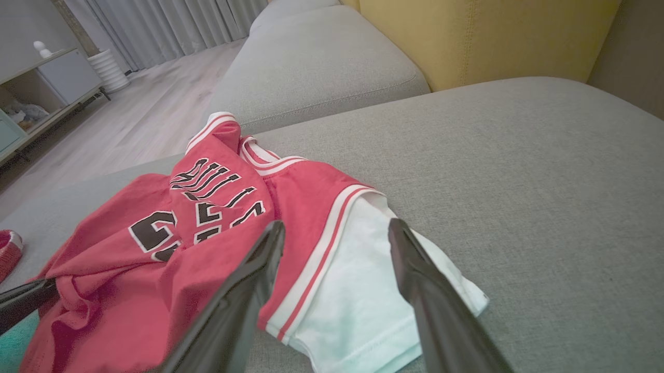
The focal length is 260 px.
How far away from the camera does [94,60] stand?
7.831 ft

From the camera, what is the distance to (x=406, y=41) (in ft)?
2.204

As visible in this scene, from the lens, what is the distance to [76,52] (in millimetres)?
2113

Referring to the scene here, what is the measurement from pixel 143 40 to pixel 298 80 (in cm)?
371.6

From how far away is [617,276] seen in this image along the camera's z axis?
0.164 m

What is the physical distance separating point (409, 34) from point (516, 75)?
0.995 ft

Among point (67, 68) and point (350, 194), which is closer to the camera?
point (350, 194)

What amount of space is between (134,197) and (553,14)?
0.686m

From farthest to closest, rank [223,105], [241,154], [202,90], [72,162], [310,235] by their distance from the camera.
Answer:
[202,90] > [72,162] > [223,105] > [241,154] > [310,235]

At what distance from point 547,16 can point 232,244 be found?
60.5cm

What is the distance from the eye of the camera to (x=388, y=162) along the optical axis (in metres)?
0.283

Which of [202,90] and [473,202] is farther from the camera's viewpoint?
[202,90]

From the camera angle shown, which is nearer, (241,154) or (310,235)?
(310,235)

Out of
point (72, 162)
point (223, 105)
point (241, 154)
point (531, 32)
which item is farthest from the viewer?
point (72, 162)

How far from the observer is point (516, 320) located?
0.534 ft

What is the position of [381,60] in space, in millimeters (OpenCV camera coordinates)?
(116, -347, 598)

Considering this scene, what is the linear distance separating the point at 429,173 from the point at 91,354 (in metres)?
0.337

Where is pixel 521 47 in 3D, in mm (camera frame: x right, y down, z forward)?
(341, -289, 446)

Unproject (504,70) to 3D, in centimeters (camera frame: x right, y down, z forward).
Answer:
(32.6, -26.1, 47.3)

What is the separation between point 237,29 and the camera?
305.2cm

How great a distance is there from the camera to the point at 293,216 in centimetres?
23.2

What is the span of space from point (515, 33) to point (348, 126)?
357 mm

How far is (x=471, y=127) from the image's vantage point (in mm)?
303
